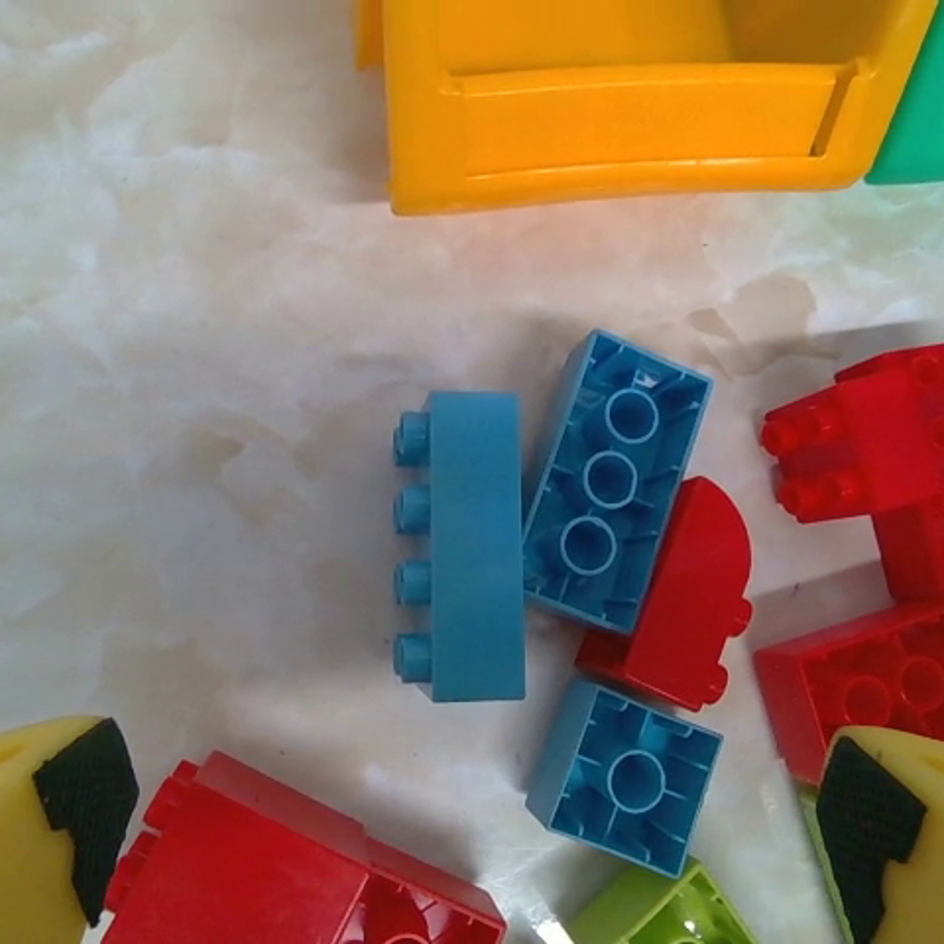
With x set to the blue lego at pixel (x=622, y=775)'s center column, would img[:, :x] contain the blue plastic brick at pixel (x=465, y=590)'s center?
a) no
b) yes
b)
If the gripper were directly over the blue plastic brick at pixel (x=465, y=590) but should be over the blue lego at pixel (x=622, y=775), which way should it shift to correct the error, left or right?
a) left
b) right
b)
Does a band rising from the image's bottom edge touch the blue lego at pixel (x=622, y=775) before it touches the blue plastic brick at pixel (x=465, y=590)?
a) yes
b) no
a)
